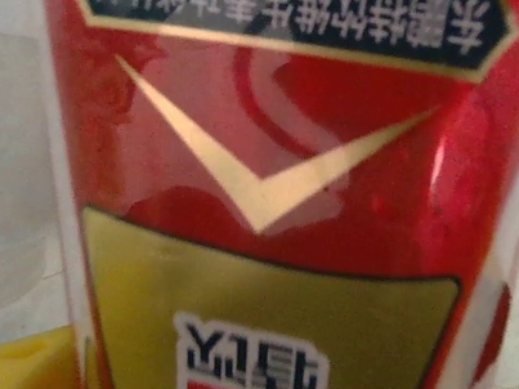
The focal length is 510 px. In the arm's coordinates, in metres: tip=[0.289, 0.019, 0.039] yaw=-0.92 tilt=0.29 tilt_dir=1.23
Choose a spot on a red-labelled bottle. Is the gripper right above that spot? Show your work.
Red-labelled bottle: at (292, 104)
Spot straight below the gripper: (353, 276)
Gap right in the picture ≈ 0.002 m
Gap up in the picture ≈ 0.049 m
Picture right, in the arm's axes = (cos(yaw), sin(yaw)) = (cos(-0.92), sin(-0.92)) = (0.606, -0.796)
Picture up, in the arm's axes = (-sin(yaw), cos(yaw)) = (0.796, 0.606)
Move = gap right * picture right + gap up * picture up = 0.002 * (0.606, -0.796) + 0.049 * (0.796, 0.606) = (0.040, 0.028) m
New position = tip + move = (0.289, 0.019) + (0.040, 0.028) = (0.329, 0.047) m
Distance to move = sqrt(0.040^2 + 0.028^2) = 0.049 m
Lined up (within 0.02 m)? 0.049 >= 0.02, so no
